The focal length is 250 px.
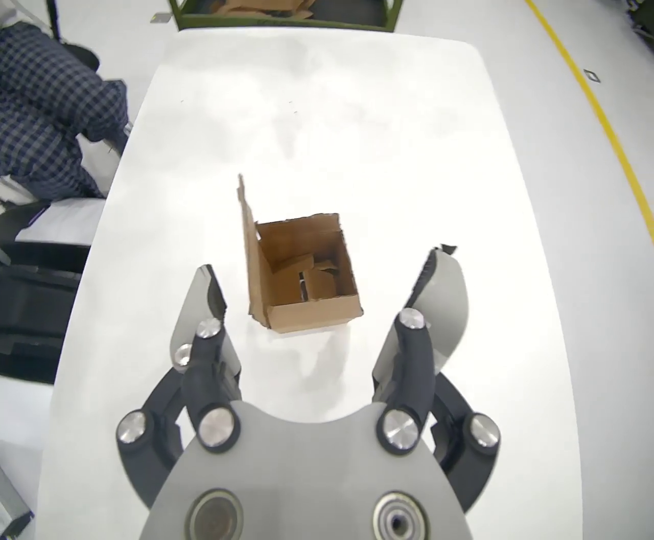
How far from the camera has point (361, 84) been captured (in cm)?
39.4

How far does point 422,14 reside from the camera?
142.3cm

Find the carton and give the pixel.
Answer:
[311,314]

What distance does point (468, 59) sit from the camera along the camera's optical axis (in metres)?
0.42

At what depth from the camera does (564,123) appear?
1191mm

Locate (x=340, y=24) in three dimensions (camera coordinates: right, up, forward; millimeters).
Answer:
(61, 668, 656)

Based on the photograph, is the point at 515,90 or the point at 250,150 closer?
the point at 250,150

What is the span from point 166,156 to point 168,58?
0.732 ft

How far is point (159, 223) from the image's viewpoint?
1.031ft

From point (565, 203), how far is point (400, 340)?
1511 millimetres

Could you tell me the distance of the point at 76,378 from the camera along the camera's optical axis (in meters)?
0.26

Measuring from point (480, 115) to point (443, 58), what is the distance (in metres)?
0.14

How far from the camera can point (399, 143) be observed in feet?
1.18

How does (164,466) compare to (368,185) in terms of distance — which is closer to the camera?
(164,466)

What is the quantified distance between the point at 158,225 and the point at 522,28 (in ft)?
8.12

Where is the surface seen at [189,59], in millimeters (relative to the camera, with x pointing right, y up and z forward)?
(-228, 352, 408)

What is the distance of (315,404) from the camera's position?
0.25 metres

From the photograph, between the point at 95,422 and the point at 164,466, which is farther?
the point at 95,422
